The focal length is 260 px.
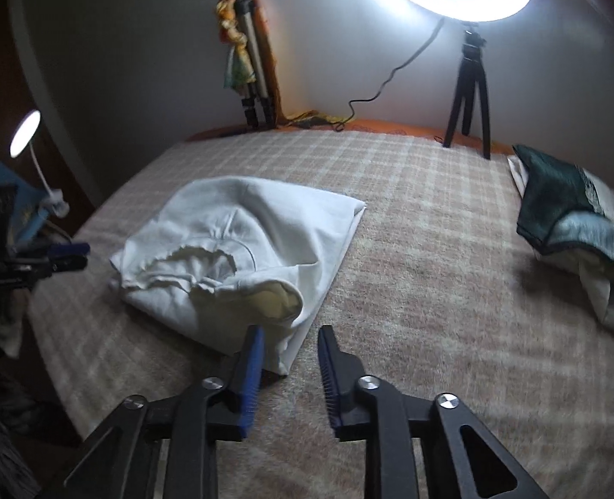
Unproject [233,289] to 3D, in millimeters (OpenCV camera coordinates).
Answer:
(-50, 27, 173)

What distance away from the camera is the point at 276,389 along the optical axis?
0.555 feet

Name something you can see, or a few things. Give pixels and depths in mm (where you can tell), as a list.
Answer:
- white garment [252,254]: 220 mm
- ring light [467,1]
- checked bedspread [424,280]: 210 mm

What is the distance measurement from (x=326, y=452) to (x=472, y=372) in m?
0.118

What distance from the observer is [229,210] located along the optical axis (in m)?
0.279

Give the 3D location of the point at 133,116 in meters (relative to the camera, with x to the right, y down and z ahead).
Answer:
(-0.628, -0.508, 0.724)

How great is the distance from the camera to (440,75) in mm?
342

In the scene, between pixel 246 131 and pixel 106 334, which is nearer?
pixel 106 334

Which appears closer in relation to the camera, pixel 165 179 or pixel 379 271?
pixel 379 271

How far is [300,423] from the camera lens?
5.91 inches

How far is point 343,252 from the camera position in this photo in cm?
24.4

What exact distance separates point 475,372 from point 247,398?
17.0cm

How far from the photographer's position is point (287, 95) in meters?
0.482

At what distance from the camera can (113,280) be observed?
0.279 metres

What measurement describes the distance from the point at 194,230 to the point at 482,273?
29.8 centimetres

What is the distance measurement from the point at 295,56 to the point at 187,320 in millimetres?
510

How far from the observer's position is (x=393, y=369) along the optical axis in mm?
165

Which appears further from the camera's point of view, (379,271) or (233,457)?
(379,271)
